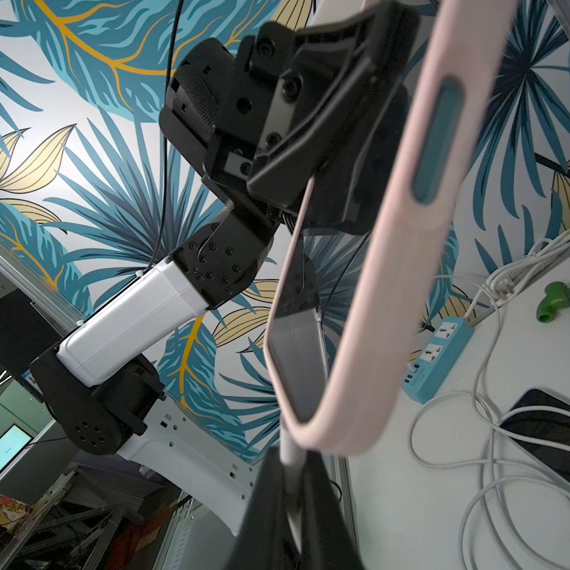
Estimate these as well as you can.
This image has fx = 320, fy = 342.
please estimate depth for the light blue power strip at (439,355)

55.5 centimetres

